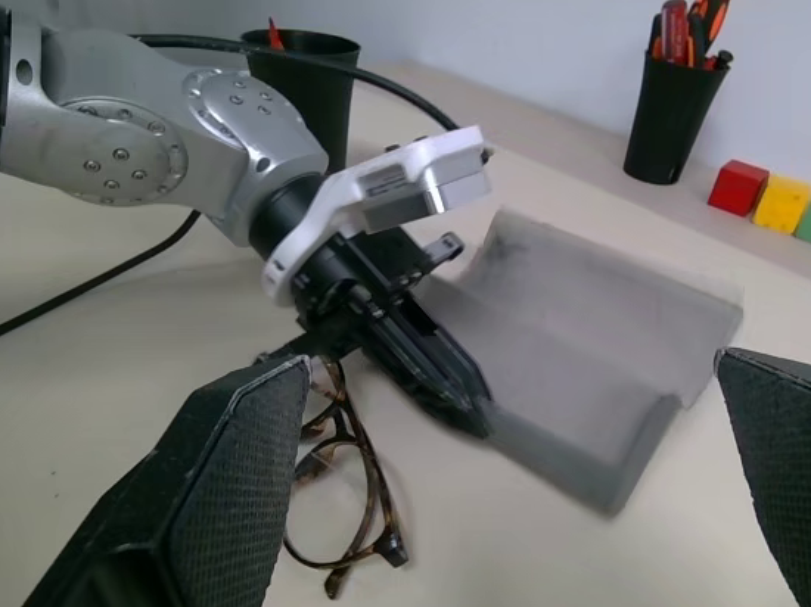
The breadth of the black cup at 668,146 is about 63 mm.
Seen from the camera, the black cup at 668,146 lies at a depth of 573 mm.
The real-world length of the black cup at 668,146 comes to approximately 113 mm.
